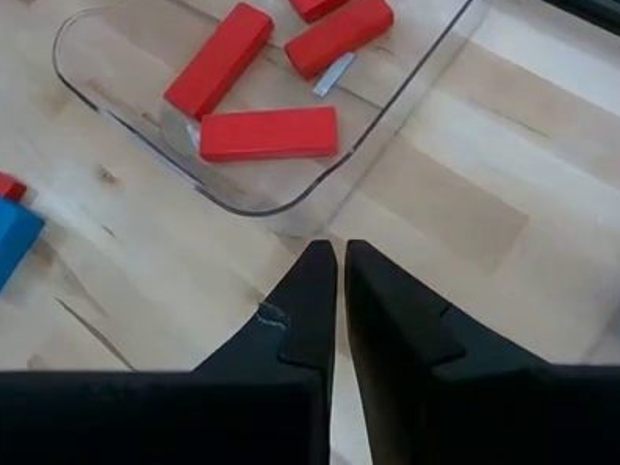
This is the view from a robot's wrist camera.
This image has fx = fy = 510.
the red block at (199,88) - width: 0.03 m
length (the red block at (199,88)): 0.09 m
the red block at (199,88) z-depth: 0.35 m
